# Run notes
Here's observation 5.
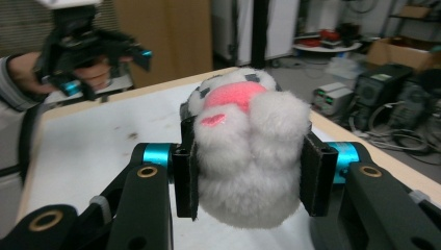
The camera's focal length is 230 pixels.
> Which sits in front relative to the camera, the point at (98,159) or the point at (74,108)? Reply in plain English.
The point at (98,159).
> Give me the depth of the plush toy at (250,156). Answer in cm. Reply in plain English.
8.1 centimetres, roughly.
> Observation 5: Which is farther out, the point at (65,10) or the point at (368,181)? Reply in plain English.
The farther one is the point at (65,10).
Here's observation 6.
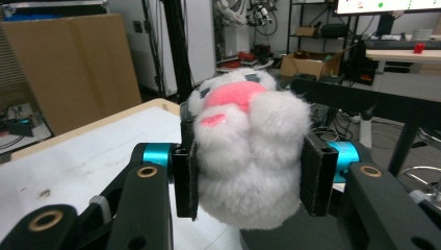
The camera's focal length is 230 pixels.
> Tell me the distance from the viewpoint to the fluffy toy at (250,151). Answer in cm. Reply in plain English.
About 8.2 centimetres.
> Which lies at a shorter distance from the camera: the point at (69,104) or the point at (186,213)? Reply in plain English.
the point at (186,213)
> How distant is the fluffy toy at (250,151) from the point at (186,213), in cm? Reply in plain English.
It comes to 3.2 centimetres.
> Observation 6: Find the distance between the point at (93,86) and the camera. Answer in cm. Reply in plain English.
The depth is 179.5 centimetres.
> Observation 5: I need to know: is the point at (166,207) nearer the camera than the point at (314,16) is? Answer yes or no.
Yes.
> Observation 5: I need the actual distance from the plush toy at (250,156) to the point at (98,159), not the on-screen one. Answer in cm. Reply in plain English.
Around 40.2 centimetres, point to point.
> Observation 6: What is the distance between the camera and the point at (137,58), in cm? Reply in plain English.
The camera is 234.9 centimetres from the point at (137,58).
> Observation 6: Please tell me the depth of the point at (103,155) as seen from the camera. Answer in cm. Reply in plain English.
The camera is 49.4 centimetres from the point at (103,155).
